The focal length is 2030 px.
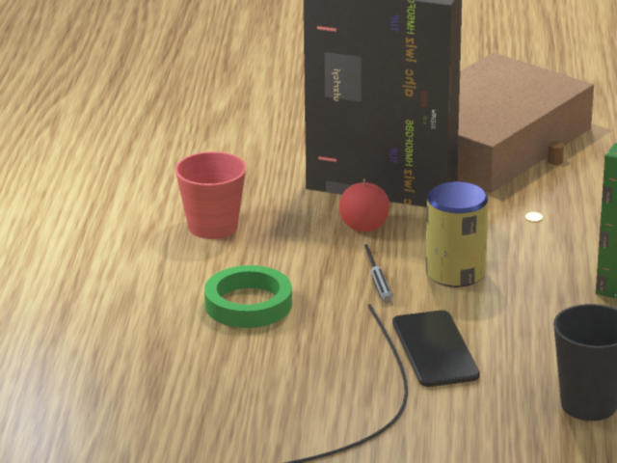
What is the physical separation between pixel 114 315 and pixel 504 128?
60.5 centimetres

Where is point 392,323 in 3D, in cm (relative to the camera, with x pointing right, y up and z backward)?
(9.9, -10.9, -239.7)

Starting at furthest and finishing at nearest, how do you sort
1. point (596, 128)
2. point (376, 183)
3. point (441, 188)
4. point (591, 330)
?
point (596, 128) → point (376, 183) → point (441, 188) → point (591, 330)

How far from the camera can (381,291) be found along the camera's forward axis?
8.018ft

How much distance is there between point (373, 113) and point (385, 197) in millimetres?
113

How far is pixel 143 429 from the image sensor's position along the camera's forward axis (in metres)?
2.223

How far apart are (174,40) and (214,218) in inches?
24.41

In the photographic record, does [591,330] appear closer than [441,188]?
Yes

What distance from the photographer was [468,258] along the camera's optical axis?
8.041 ft

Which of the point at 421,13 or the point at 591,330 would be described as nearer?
the point at 591,330

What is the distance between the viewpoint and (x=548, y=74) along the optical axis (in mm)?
2830

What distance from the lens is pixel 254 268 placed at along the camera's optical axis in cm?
247.1

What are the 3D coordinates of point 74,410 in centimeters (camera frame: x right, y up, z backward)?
(-25.9, -19.8, -225.6)

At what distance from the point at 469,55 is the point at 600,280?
69.8cm

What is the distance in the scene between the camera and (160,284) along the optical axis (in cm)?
248.9

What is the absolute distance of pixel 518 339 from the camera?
93.38 inches

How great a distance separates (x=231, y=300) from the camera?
8.050 feet
